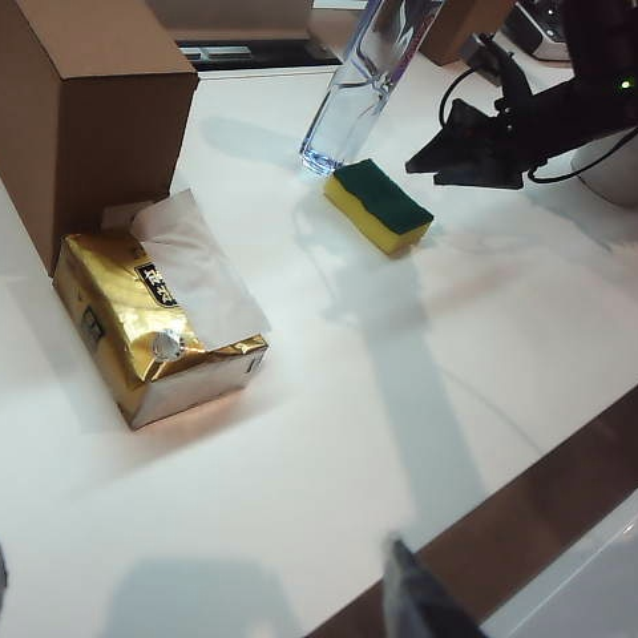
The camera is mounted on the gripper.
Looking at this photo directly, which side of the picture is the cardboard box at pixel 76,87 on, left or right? Left.
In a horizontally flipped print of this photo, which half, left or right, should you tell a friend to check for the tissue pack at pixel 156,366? Right.
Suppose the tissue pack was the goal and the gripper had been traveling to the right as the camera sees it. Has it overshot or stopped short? Overshot.
